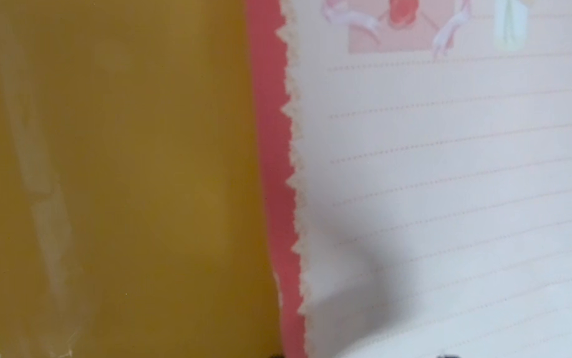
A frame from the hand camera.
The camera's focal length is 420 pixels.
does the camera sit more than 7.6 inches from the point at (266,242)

no

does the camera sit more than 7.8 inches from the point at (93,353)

no

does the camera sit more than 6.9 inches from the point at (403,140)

no

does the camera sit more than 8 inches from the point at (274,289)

no

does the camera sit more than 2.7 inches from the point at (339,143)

yes

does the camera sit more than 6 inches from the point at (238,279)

no

